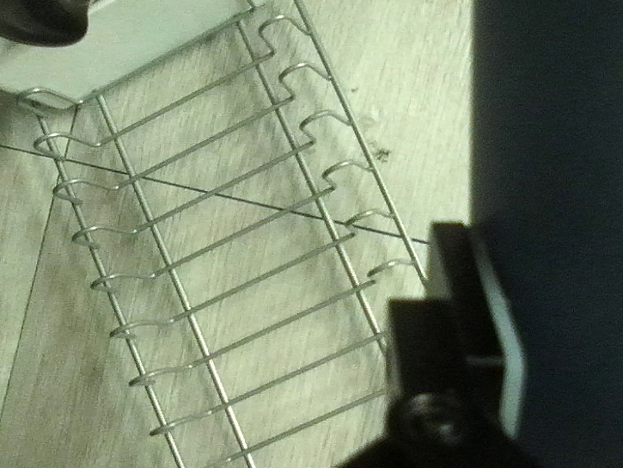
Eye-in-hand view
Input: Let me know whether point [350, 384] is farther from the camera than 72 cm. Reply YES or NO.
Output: NO.
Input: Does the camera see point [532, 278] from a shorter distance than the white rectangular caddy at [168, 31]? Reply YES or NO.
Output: YES.
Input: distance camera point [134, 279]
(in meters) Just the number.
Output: 0.508
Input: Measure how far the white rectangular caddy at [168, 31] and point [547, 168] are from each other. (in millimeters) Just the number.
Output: 394
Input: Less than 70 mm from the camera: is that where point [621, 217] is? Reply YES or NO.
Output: NO.
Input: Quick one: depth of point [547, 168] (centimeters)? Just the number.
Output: 11.5
